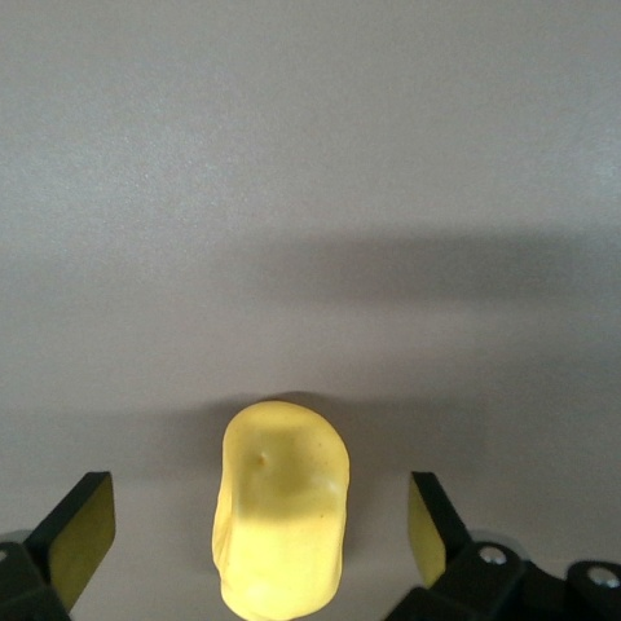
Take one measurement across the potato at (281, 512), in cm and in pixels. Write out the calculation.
Actual span: about 5.0 cm
Edge pixels: (217, 506), (345, 518)
Span in the image = sqrt((345 - 217)^2 + (518 - 506)^2) = 129 px
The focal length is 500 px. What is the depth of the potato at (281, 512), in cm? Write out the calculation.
Depth = focal length * actual span / span in the image = 500 * 5.0 / 129 = 19.4 cm
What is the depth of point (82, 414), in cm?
22.9
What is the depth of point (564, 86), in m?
0.19
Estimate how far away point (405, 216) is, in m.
0.21
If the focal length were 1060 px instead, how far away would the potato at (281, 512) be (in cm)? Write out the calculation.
Depth = focal length * actual span / span in the image = 1060 * 5.0 / 129 = 41.1 cm
